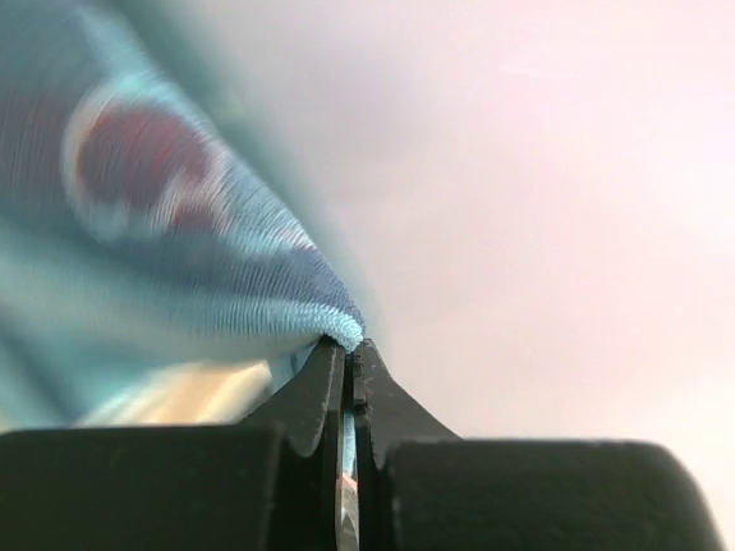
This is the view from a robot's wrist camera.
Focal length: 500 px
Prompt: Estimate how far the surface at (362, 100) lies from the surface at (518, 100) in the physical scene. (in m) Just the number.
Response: 0.085

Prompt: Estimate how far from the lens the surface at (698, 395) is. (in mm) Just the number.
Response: 311

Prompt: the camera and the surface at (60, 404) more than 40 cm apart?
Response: nope

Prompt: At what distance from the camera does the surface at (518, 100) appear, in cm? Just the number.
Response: 25.2

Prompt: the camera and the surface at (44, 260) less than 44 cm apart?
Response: yep

